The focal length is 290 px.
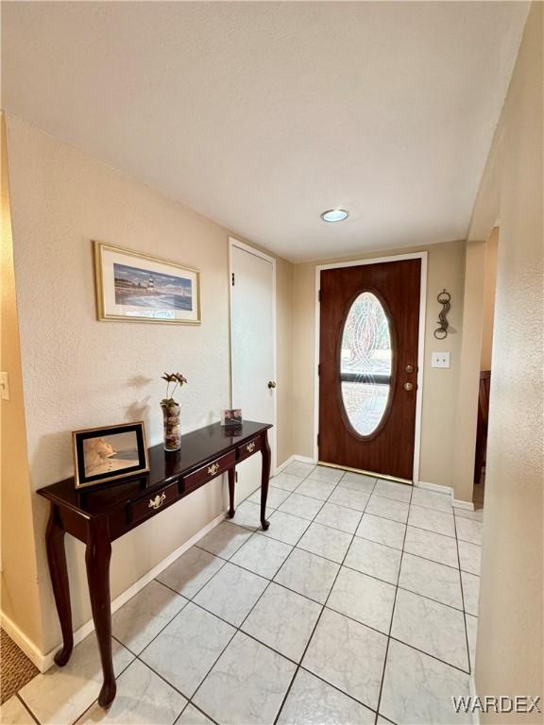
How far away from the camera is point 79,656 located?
131 centimetres

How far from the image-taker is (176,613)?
1.50 m

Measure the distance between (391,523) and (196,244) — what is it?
8.14 ft

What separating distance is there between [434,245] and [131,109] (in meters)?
2.43

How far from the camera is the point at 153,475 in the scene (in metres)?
1.36

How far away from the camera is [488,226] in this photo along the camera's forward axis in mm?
2002

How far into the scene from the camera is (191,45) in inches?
33.7

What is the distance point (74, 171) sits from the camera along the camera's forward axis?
130 centimetres

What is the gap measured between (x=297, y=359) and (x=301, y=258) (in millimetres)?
1071

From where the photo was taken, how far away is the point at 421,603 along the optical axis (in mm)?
1557

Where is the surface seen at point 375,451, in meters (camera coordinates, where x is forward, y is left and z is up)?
(2.93, -1.04, -0.90)

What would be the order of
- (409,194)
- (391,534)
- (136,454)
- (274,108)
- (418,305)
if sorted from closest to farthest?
(274,108)
(136,454)
(409,194)
(391,534)
(418,305)

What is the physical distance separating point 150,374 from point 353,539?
1.77 meters

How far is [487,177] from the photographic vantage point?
4.62 ft

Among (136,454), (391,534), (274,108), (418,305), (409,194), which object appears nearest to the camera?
(274,108)

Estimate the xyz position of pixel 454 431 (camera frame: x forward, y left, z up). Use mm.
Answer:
(2588, -1618, -615)

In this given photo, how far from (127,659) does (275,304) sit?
2537mm

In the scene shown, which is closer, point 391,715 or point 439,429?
point 391,715

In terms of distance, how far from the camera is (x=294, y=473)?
3066mm

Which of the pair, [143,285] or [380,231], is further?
[380,231]

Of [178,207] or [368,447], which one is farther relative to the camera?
[368,447]

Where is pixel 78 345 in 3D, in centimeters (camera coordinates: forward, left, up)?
(134, 89, 8)

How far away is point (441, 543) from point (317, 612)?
107cm
